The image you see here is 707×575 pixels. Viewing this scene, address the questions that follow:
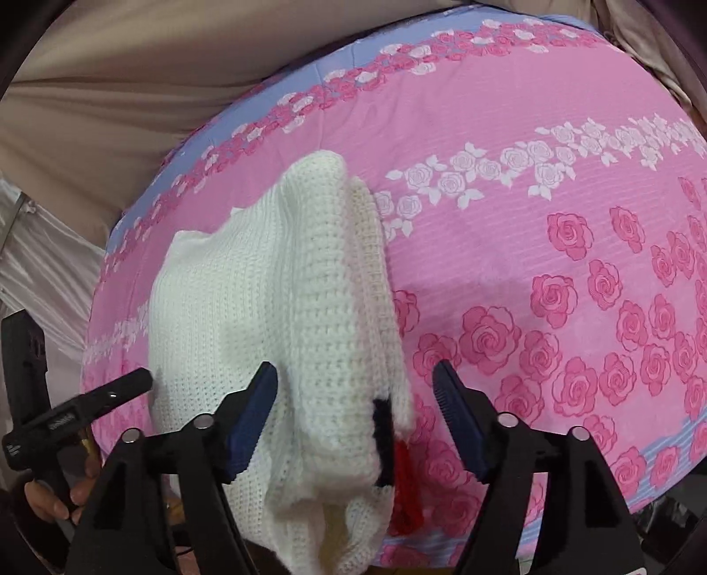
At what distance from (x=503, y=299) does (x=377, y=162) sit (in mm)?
161

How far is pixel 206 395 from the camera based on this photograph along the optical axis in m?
0.149

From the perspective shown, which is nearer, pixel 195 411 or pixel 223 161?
pixel 195 411

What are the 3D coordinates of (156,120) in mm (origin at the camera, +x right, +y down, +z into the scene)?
(-530, -474, 469)

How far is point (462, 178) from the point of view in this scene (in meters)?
0.188

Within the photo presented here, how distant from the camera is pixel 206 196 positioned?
35.2 centimetres

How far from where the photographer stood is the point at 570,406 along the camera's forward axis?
0.113 metres

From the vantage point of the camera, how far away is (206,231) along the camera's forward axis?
0.315 metres

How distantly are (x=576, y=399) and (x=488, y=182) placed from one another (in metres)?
0.164

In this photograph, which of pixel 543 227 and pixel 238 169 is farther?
pixel 238 169

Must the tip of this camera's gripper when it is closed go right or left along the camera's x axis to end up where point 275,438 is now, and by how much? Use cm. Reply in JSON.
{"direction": "left", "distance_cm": 4.0}

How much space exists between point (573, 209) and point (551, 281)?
2.51 inches

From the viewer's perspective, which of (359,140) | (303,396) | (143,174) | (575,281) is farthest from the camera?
(143,174)

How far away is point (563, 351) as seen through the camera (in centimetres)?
12.6

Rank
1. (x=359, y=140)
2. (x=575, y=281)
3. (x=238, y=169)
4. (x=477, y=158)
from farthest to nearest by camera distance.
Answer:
(x=238, y=169), (x=359, y=140), (x=477, y=158), (x=575, y=281)

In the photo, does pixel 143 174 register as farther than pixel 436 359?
Yes

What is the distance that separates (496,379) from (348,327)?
0.097 m

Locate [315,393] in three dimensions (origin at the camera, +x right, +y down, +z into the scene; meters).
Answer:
(-0.016, 0.039, 0.106)

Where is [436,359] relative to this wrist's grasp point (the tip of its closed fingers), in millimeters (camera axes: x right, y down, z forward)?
(49, 1, 31)

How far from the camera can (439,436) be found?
144 mm

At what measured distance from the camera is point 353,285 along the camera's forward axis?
0.393 feet

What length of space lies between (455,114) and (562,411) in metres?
0.262

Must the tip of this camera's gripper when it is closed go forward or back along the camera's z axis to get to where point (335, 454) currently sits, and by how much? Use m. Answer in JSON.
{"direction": "back", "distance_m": 0.033}

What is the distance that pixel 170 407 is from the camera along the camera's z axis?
153mm

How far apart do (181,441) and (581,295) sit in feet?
0.690

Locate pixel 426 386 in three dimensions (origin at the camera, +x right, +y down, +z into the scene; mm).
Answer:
(44, 55, 158)

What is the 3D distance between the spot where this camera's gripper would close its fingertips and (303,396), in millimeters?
31
